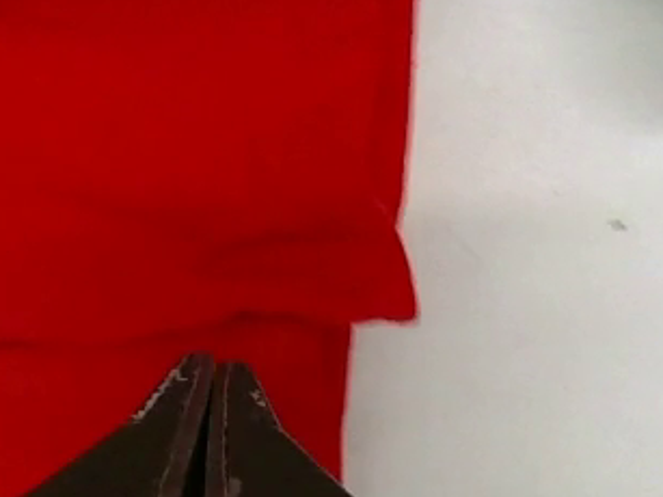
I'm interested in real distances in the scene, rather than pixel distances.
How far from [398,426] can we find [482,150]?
0.279 feet

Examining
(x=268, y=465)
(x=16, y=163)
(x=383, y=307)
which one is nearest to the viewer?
(x=268, y=465)

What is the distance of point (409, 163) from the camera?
0.790 ft

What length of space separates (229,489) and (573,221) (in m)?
0.187

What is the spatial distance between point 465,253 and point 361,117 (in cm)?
5.0

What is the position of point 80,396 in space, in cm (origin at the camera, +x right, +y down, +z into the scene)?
(-7.1, 4.2, 23.3)

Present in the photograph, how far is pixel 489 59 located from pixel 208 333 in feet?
0.356

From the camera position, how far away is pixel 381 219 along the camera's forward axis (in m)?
0.240

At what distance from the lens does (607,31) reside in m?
0.243

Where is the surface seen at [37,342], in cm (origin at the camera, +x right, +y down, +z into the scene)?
(-8.2, 2.6, 22.8)

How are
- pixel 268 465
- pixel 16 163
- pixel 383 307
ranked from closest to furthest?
pixel 268 465 → pixel 16 163 → pixel 383 307

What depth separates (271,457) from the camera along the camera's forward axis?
9.7 cm

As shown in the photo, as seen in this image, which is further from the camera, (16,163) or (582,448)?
(582,448)

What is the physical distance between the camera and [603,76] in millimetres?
245

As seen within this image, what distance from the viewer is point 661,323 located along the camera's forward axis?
0.264m

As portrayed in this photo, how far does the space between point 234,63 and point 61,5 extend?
4.7 centimetres

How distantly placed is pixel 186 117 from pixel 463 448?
129 mm

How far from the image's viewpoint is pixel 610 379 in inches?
10.44

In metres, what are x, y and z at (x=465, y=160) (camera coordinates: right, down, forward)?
(0.037, -0.024, 0.243)

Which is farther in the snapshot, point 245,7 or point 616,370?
point 616,370

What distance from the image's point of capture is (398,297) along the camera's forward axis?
246 millimetres

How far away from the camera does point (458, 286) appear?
0.251 metres

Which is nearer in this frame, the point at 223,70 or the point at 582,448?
the point at 223,70
